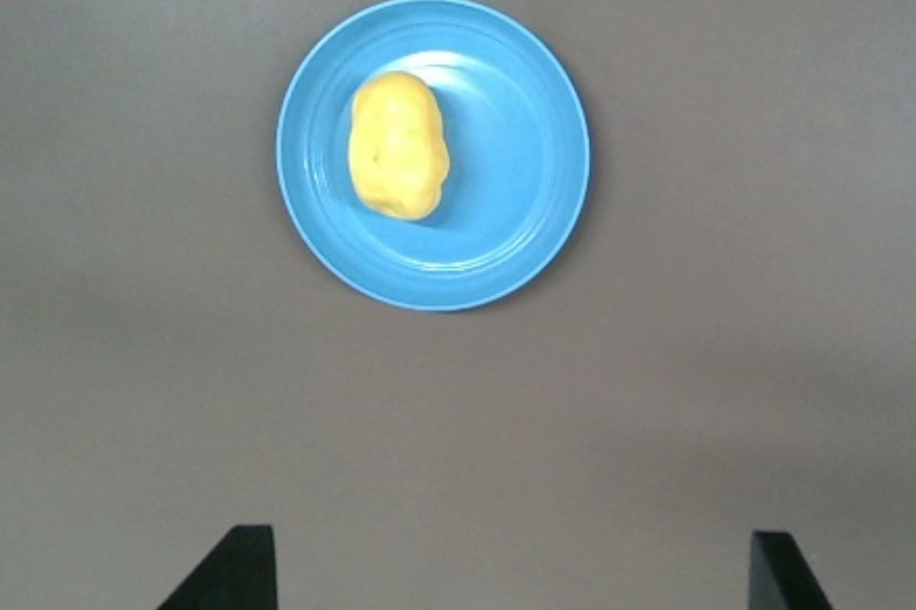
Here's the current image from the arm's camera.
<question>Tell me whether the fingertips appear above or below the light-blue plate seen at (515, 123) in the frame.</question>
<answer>Below</answer>
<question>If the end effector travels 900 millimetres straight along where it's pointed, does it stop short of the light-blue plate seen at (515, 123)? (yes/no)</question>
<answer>No</answer>
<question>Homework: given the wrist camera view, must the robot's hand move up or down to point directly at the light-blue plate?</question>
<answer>Up</answer>
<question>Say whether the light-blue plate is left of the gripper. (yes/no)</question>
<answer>Yes</answer>
